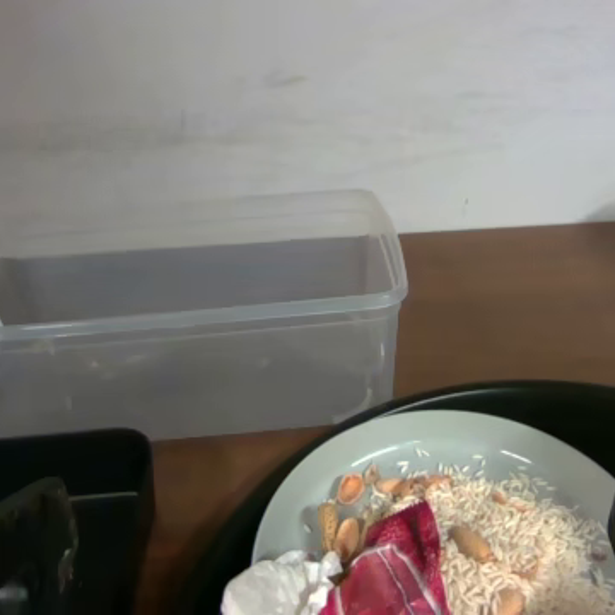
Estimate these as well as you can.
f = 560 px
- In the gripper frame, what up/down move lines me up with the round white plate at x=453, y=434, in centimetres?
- Shift 13.6 centimetres down.
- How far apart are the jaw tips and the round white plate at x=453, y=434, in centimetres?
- 23.9 centimetres from the fingertips.
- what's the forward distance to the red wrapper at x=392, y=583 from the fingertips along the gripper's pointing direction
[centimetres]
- I'd say 7.4 centimetres.
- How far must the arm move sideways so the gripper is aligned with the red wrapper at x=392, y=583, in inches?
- I'd say 0.7 inches to the right.
